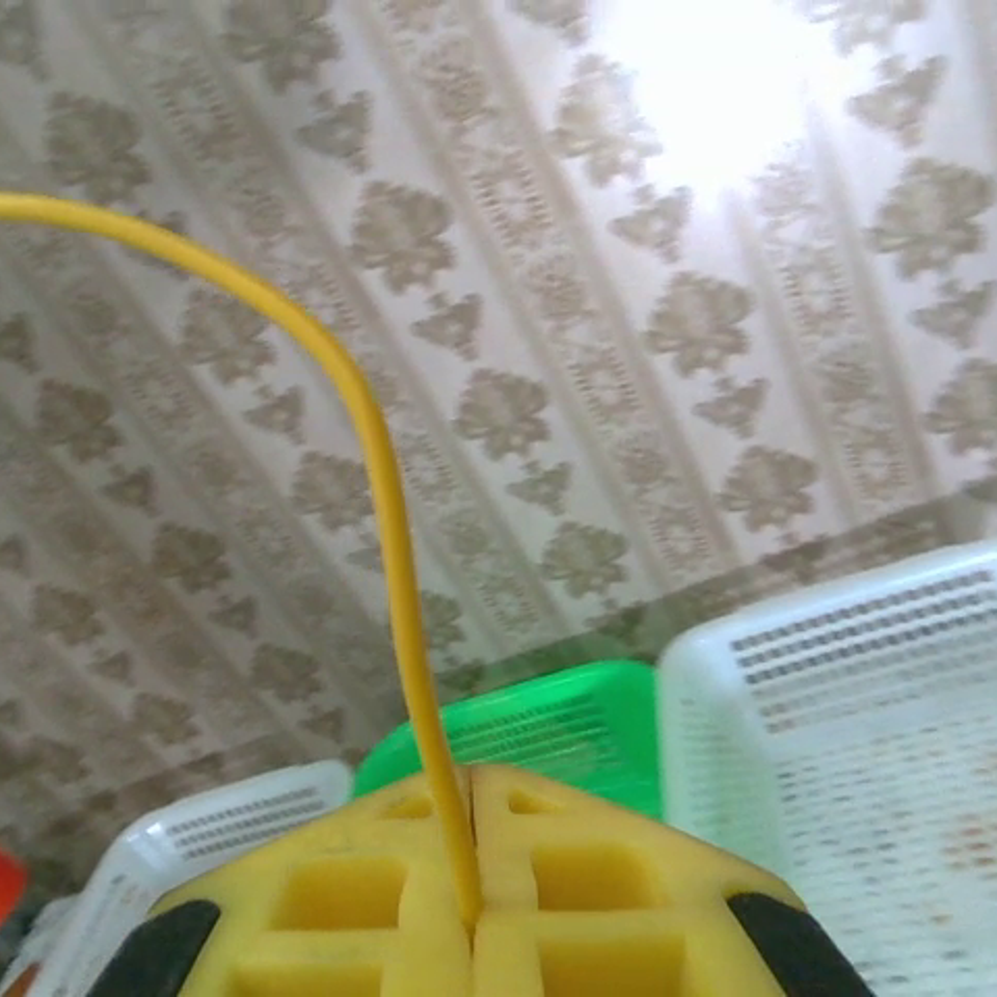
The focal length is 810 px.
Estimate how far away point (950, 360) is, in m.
0.510
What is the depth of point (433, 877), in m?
0.068
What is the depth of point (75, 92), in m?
0.476
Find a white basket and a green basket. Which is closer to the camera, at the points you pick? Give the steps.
White basket: at (198, 831), depth ≈ 71.5 cm
Green basket: at (576, 725), depth ≈ 61.7 cm
Depths: 61.7 < 71.5
Closer to the camera: green basket
